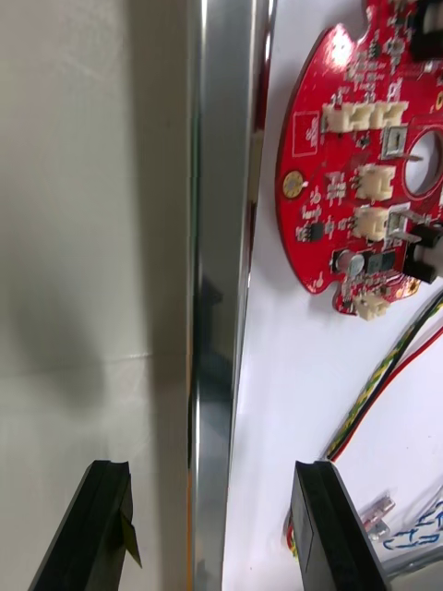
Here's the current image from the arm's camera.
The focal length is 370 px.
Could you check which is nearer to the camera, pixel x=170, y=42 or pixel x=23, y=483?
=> Pixel x=170, y=42
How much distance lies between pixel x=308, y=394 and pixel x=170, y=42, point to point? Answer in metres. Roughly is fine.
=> Approx. 0.13 metres
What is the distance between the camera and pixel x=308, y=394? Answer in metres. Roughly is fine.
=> Approx. 0.15 metres
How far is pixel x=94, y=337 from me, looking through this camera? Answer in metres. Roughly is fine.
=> Approx. 0.11 metres
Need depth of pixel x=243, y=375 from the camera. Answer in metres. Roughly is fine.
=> Approx. 0.13 metres
